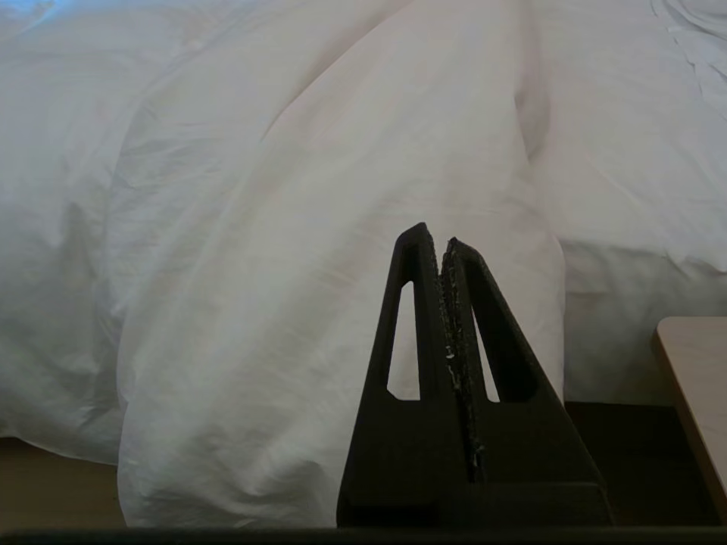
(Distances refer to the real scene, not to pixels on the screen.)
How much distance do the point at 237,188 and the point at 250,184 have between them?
1.0cm

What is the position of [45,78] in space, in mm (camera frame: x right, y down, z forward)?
(-367, -226, 604)

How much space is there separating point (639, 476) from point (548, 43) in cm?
68.8

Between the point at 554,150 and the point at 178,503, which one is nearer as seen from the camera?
the point at 178,503

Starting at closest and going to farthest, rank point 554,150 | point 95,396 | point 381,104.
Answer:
1. point 381,104
2. point 554,150
3. point 95,396

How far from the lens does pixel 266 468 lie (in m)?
0.347

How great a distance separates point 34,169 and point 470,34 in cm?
43.8

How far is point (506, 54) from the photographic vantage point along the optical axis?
16.18 inches

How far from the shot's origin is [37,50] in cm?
69.6

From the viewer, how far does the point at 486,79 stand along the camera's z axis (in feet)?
1.299

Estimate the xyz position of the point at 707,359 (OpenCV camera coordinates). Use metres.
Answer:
(0.271, 0.068, 0.364)

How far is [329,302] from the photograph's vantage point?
13.42 inches

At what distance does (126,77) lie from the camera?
598 millimetres

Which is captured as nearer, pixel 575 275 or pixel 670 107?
pixel 575 275

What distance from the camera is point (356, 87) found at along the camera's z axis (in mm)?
416

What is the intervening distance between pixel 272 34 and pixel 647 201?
369mm

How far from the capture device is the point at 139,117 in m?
0.425

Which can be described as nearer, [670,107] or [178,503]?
[178,503]

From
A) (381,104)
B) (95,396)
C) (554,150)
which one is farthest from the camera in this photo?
(95,396)

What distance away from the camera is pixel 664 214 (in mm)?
415

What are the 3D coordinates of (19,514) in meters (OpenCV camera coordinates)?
(-0.561, 0.397, 0.855)

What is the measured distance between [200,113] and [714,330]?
0.458m

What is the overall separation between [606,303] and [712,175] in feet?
0.504
